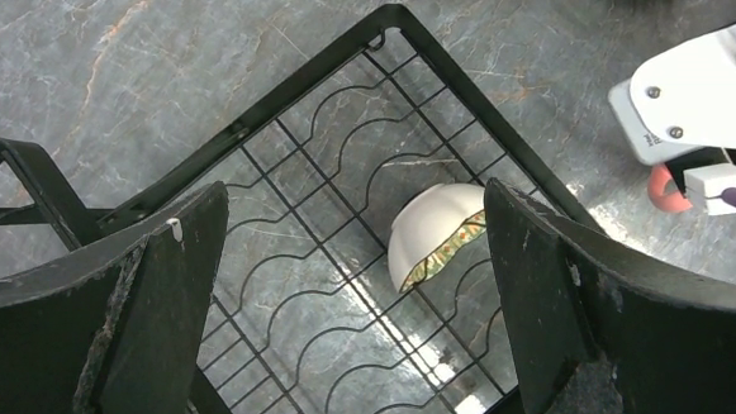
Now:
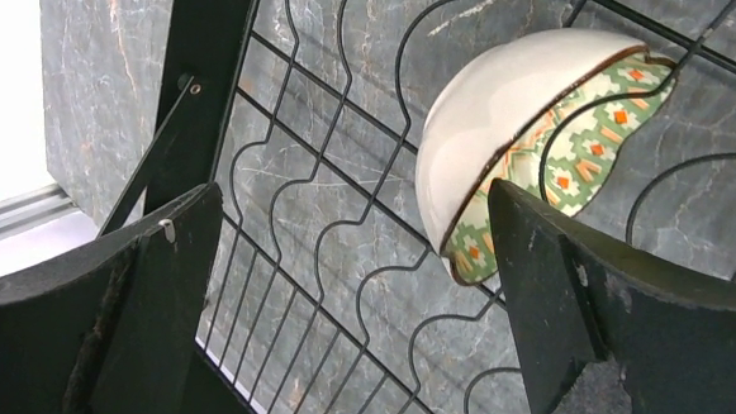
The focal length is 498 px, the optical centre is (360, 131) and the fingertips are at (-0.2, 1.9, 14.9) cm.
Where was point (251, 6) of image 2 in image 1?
[284, 107]
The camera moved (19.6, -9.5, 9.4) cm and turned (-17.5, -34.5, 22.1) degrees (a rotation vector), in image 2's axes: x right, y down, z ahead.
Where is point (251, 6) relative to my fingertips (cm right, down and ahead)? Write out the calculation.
Match in image 1: (284, 107)
Lens distortion: small
Without the rotation = (284, 107) rotated by (17.5, 34.5, -22.1) degrees = (562, -92)
Disparity in x = 562 − 251 = 311 px
Pixels from centre = 562 − 360 = 202 px
Depth = (focal length × move right − pixels from centre × move ahead) ÷ disparity = (498 × 19.6 − 202 × 9.4) ÷ 311 = (9760.8 − 1898.8) ÷ 311 = 7862 ÷ 311 = 25.3 cm
Right of the camera = (x − centre x) × depth ÷ focal length = (251 − 360) × 25.3 ÷ 498 = -5.5 cm
Down from the camera = (y − centre y) × depth ÷ focal length = (6 − 131) × 25.3 ÷ 498 = -6.4 cm
From the fingertips = (right, down, depth) − fingertips = (-5.5, -6.4, 25.3) − (-0.2, 1.9, 14.9) = (-5.3, -8.3, 10.4) cm
Between the fingers? no
